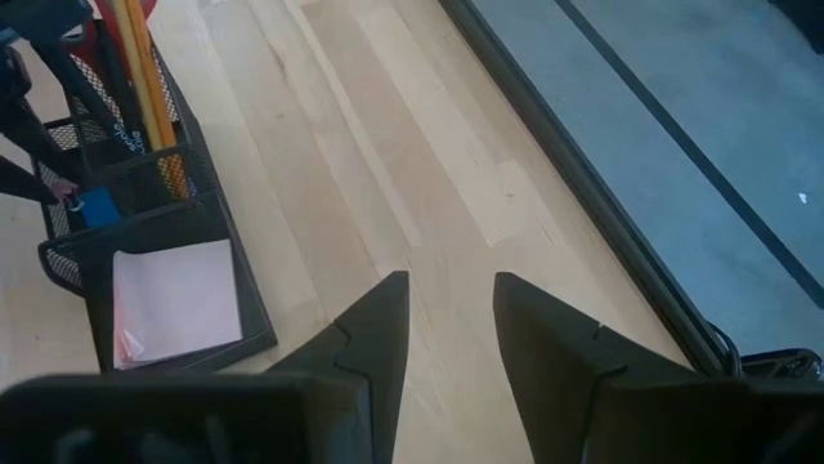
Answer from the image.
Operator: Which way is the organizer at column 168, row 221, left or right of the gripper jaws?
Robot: left
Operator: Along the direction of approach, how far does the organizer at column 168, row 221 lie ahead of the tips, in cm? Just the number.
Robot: 16.3
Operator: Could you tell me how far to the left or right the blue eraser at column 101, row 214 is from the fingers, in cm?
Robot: left by 22.2
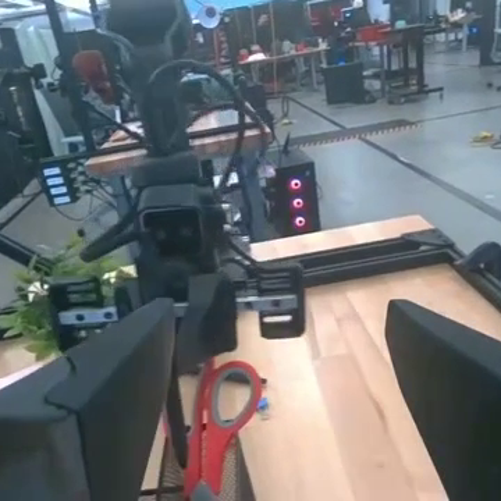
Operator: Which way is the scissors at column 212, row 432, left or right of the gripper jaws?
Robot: left
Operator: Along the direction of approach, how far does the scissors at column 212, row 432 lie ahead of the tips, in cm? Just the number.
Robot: 15.8
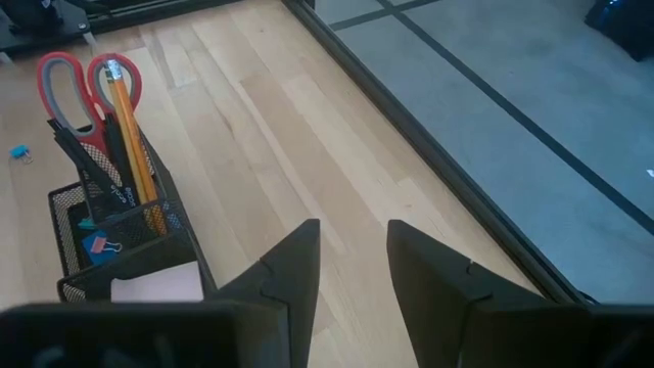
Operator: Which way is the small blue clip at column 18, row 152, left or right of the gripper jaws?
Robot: left
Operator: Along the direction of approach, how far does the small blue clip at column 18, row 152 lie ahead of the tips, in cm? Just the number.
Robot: 26.2
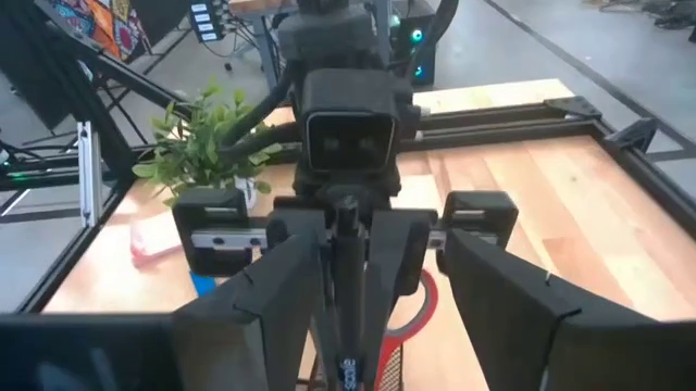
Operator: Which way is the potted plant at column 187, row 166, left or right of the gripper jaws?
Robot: left
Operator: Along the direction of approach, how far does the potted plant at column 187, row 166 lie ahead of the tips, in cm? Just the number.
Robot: 30.0
